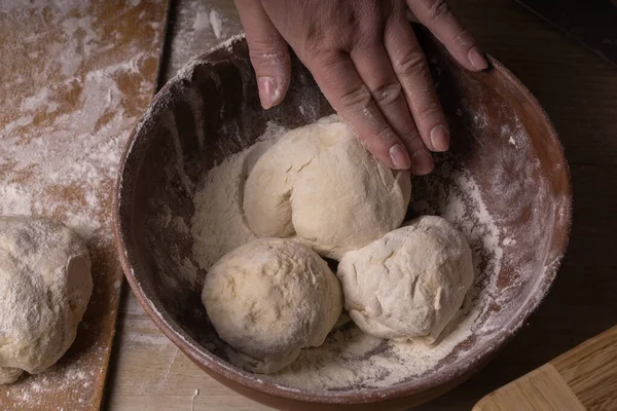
**Question:** Give me the width of the dough ball at (324, 190), please. Reply in plain English.
**Answer:** It's about 4.4 inches across.

**Question:** 20 inches of clearance, enough for the bowl rim?
**Answer:** Yes.

